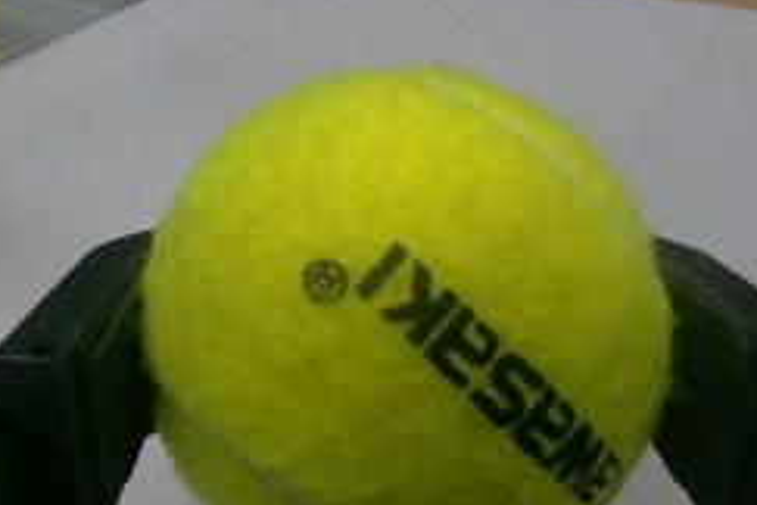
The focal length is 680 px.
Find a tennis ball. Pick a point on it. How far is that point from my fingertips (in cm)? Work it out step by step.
Where the fingertips would meet: pixel (388, 298), depth: about 11.2 cm
Tennis ball: pixel (406, 313), depth: about 6.6 cm
Forward = object depth - fingertip depth = 6.6 - 11.2 = -4.6 cm
Right of the fingertips: about -0.2 cm
Down from the fingertips: about -0.1 cm
Straight-line distance = sqrt(forward^2 + right^2 + down^2) = sqrt((-4.6)^2 + (-0.2)^2 + (-0.1)^2) = 4.6 cm
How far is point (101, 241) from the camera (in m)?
0.242
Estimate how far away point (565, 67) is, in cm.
31.4
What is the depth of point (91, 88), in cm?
33.6
